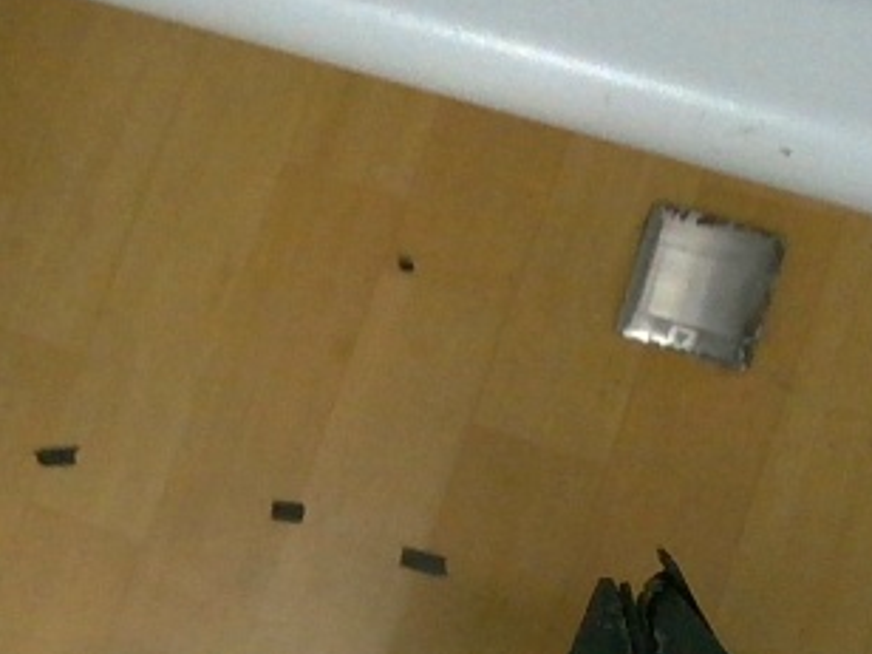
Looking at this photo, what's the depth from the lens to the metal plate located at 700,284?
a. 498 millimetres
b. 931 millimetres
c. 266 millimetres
b
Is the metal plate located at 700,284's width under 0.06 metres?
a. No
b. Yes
a
